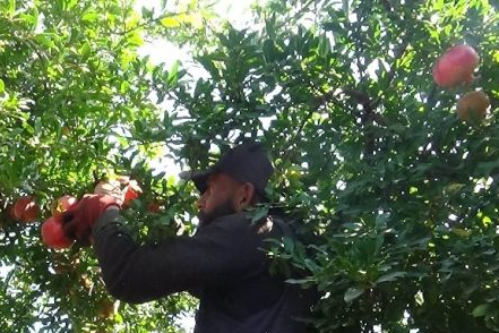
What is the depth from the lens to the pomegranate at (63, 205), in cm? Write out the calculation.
Edge pixels: (53, 214), (74, 196)
Real size across the view ≈ 8.4 cm
Size in pixels = √((74 − 53)² + (214 − 196)²) = 28 px
Focal length ≈ 780 px
Depth = focal length × real size ÷ size in pixels = 780 × 8.4 ÷ 28 = 234.0 cm
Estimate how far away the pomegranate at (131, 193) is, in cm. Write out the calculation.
Edge pixels: (129, 180), (129, 205)
Real size across the view ≈ 7.5 cm
Size in pixels = 205 − 180 = 25 px
Depth = focal length × real size ÷ size in pixels = 780 × 7.5 ÷ 25 = 234.0 cm
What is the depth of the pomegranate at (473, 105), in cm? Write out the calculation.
Edge pixels: (456, 105), (489, 105)
Real size across the view ≈ 7.9 cm
Size in pixels = 489 − 456 = 33 px
Depth = focal length × real size ÷ size in pixels = 780 × 7.9 ÷ 33 = 186.7 cm
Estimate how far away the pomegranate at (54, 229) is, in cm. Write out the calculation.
Edge pixels: (50, 216), (61, 249)
Real size across the view ≈ 10.5 cm
Size in pixels = √((61 − 50)² + (249 − 216)²) = 35 px
Depth = focal length × real size ÷ size in pixels = 780 × 10.5 ÷ 35 = 234.0 cm
